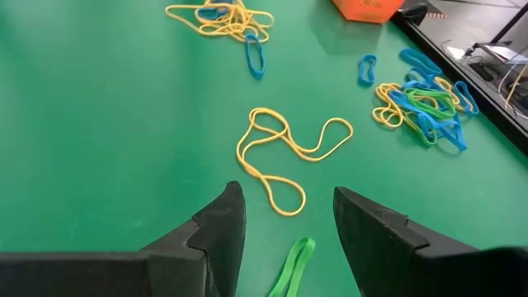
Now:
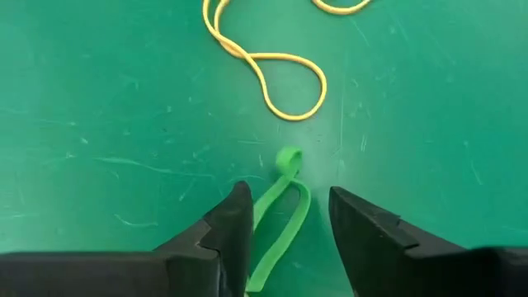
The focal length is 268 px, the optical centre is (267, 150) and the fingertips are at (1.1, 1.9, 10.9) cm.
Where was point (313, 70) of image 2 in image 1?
[297, 188]
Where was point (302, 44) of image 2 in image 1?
[291, 175]
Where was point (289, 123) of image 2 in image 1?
[283, 218]
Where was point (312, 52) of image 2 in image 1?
[296, 179]
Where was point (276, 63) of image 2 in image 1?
[276, 183]
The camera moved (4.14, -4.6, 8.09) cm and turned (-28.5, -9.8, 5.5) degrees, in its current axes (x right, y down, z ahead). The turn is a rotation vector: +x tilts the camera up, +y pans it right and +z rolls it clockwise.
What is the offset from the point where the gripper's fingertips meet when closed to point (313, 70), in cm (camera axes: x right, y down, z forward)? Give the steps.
In image 1: (297, 188)
Lens distortion: small
With the camera's turn undone = (297, 188) rotated by (28.5, 9.8, -5.5) degrees = (346, 43)
Disparity in x = 346 - 313 = 33 px
Pixels from centre = 346 - 267 = 79 px
Depth = (focal length * move right - pixels from centre * move ahead) / disparity = (268 * 4.14 - 79 * 8.09) / 33 = (1109.52 - 639.11) / 33 = 470.41 / 33 = 14.3 cm
Right of the camera = (x - centre x) * depth / focal length = (313 - 267) * 14.3 / 268 = 2.5 cm
Down from the camera = (y - centre y) * depth / focal length = (70 - 150) * 14.3 / 268 = -4.3 cm
Offset = (right, down, depth) - fingertips = (2.5, -4.3, 14.3) - (1.1, 1.9, 10.9) = (1.4, -6.2, 3.4) cm
Between the fingers? no
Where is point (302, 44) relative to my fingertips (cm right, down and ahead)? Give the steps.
In image 1: (291, 175)
Lens distortion: small
With the camera's turn undone = (291, 175) rotated by (28.5, 9.8, -5.5) degrees = (339, 28)
Disparity in x = 339 - 302 = 37 px
Pixels from centre = 339 - 267 = 72 px
Depth = (focal length * move right - pixels from centre * move ahead) / disparity = (268 * 4.14 - 72 * 8.09) / 37 = (1109.52 - 582.48) / 37 = 527.04 / 37 = 14.2 cm
Right of the camera = (x - centre x) * depth / focal length = (302 - 267) * 14.2 / 268 = 1.9 cm
Down from the camera = (y - centre y) * depth / focal length = (44 - 150) * 14.2 / 268 = -5.6 cm
Offset = (right, down, depth) - fingertips = (1.9, -5.6, 14.2) - (1.1, 1.9, 10.9) = (0.8, -7.5, 3.3) cm
Between the fingers? no
